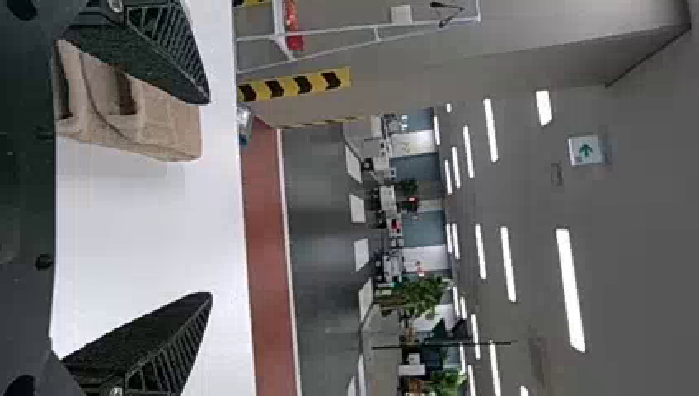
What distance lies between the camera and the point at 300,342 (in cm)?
340.0

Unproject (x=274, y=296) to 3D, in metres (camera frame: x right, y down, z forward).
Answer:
(-0.655, 0.812, 2.913)

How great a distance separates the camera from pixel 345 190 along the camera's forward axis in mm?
6574

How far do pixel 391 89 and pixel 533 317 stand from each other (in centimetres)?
432.2

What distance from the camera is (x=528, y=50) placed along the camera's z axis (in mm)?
2084

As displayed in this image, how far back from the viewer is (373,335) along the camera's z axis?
685.5 centimetres

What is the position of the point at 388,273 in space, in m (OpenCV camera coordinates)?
(0.883, 2.028, 9.497)

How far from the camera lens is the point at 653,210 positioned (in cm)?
237.3

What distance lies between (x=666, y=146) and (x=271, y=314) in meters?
2.947

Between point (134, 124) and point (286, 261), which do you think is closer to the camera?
point (134, 124)

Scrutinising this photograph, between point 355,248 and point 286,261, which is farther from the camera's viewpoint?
point 355,248

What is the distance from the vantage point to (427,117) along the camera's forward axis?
1224.9cm

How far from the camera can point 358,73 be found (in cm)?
223.8

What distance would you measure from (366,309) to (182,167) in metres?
7.333

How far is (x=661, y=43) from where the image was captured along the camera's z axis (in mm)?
2114

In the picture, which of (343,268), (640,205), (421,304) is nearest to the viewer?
(640,205)

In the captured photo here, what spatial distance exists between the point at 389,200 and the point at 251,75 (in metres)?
9.345

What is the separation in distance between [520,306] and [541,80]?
4.382 m

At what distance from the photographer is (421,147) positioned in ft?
40.059

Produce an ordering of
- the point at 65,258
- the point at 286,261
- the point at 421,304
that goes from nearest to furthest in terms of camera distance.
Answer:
the point at 65,258
the point at 286,261
the point at 421,304

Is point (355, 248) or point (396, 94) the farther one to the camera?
point (355, 248)

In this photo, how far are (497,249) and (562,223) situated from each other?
3220mm

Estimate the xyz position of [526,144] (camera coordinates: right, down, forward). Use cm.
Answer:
(227.7, -69.1, 472.5)
